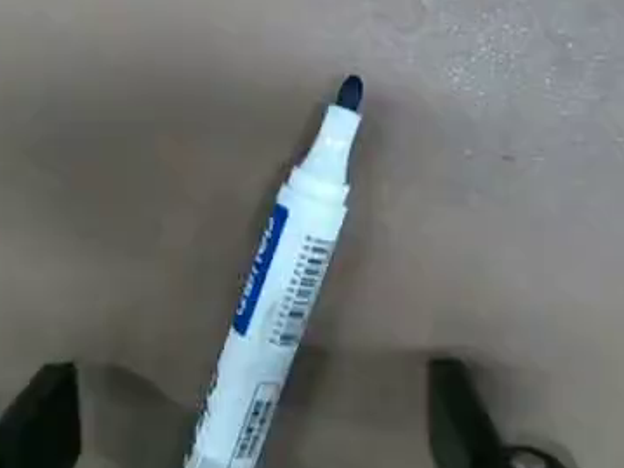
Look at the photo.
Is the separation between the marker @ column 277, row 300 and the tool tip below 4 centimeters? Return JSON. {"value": true}
